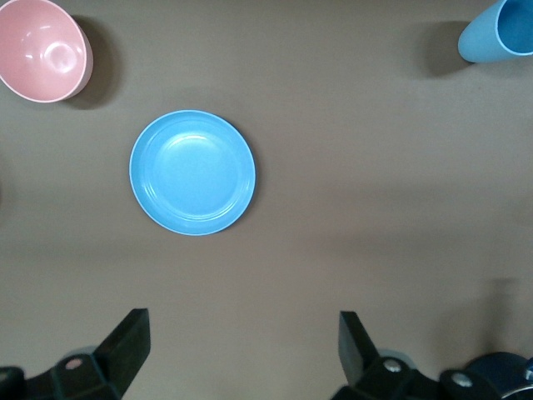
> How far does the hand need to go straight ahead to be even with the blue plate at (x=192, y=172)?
Along where the gripper points, the separation between its tips and the blue plate is 0.36m.
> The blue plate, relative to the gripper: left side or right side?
Relative to my fingers, the blue plate is on my left.
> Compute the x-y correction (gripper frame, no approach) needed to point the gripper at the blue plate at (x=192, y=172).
In the gripper's frame, pointing the fingers straight at the blue plate at (x=192, y=172) calls for a shift of 0.11m to the left and 0.06m up.
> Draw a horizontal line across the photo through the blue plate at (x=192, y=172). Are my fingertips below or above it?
The fingertips appear below the blue plate at (x=192, y=172) in the photo.
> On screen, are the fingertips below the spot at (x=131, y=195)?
Yes.
